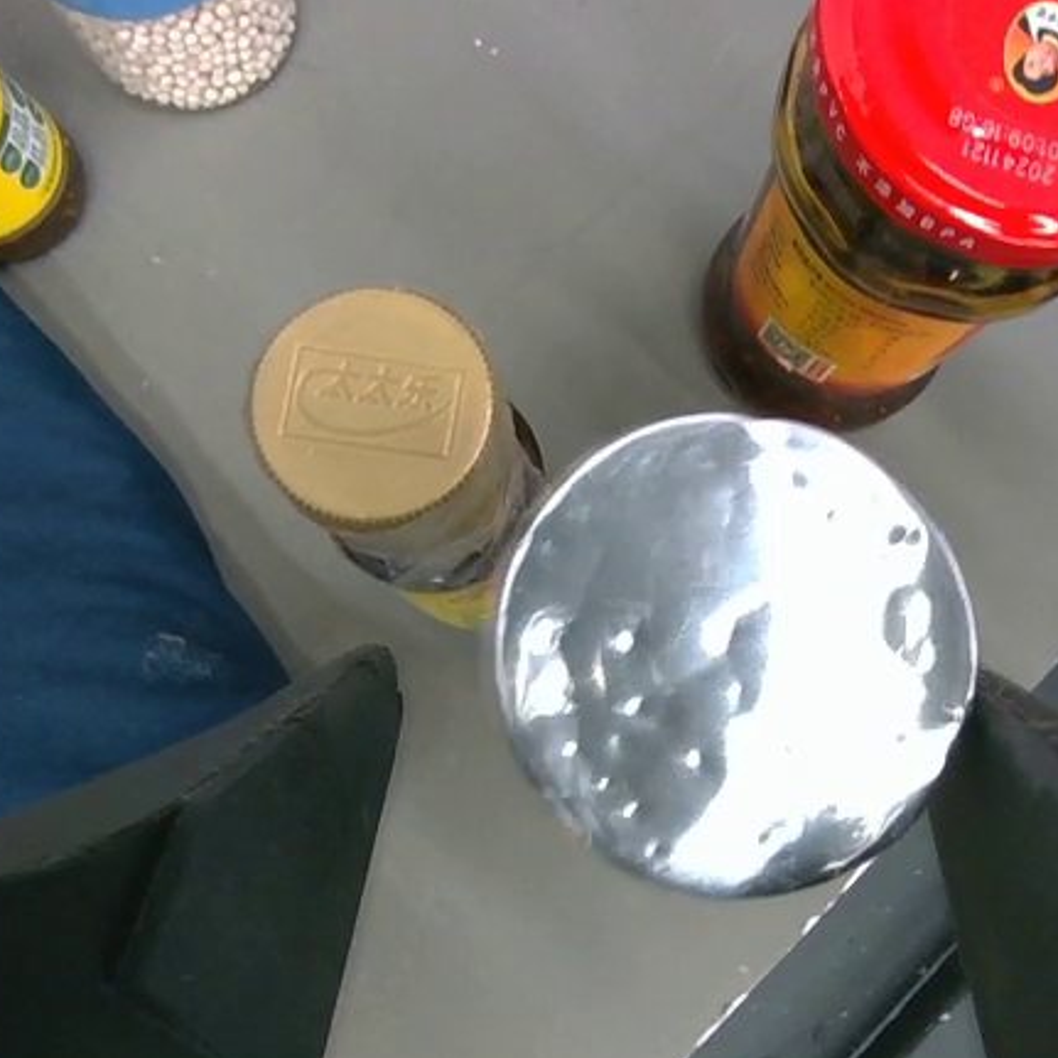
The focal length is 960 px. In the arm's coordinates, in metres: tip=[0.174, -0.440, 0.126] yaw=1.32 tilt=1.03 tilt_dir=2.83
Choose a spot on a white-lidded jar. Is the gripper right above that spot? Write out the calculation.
White-lidded jar: at (185, 28)
Spot straight below the gripper: (649, 667)
Error right in the image ~ -0.109 m
Error up in the image ~ 0.158 m
Image right, in the arm's axes = (cos(yaw), sin(yaw)) = (cos(1.32), sin(1.32)) = (0.248, 0.969)
Image up, in the arm's axes = (-sin(yaw), cos(yaw)) = (-0.969, 0.248)
Move = error right * image right + error up * image up = -0.109 * (0.248, 0.969) + 0.158 * (-0.969, 0.248) = (-0.180, -0.066) m
Target = tip + move = (0.174, -0.440) + (-0.180, -0.066) = (-0.006, -0.506) m
Distance to move = sqrt((-0.180)**2 + (-0.066)**2) = 0.192 m
Lined up (within 0.02 m)? 0.192 >= 0.02, so no
